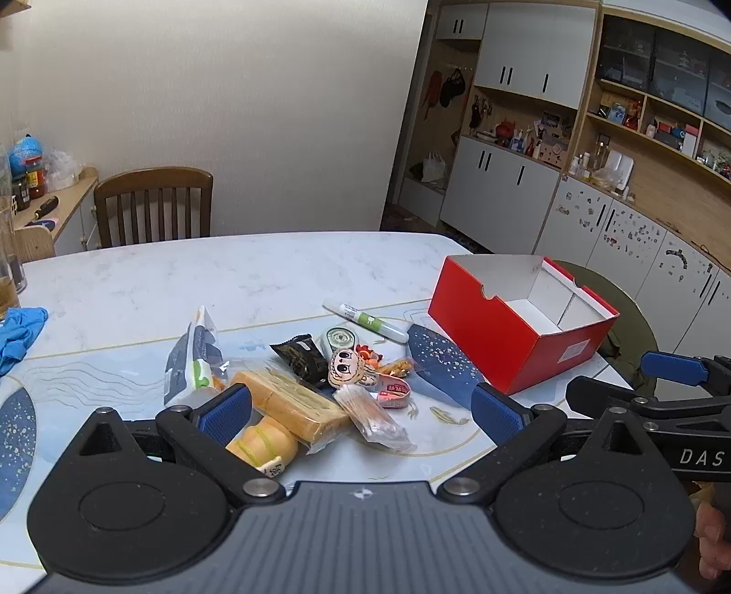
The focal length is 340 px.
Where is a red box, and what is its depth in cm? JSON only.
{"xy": [524, 335], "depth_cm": 39.0}
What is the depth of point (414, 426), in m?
0.369
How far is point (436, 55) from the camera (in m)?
2.560
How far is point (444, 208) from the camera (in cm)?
285.4
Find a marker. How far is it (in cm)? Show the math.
Pixel: (348, 312)
Endpoints: (324, 301), (408, 339)
Apparent size = sqrt((408 - 324)^2 + (339 - 301)^2) = 92 px
Physical size: about 14.3 cm
Depth = focal length * physical size / apparent size = 340 * 14.3 / 92 = 52.8 cm
